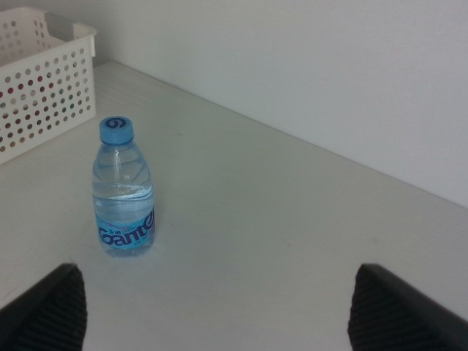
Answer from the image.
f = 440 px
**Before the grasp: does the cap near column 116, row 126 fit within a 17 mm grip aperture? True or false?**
False.

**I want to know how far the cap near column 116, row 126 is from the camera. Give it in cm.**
41.6 cm.

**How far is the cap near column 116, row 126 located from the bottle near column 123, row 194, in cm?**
6.9 cm.

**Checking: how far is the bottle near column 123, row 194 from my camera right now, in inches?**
17.2 in.

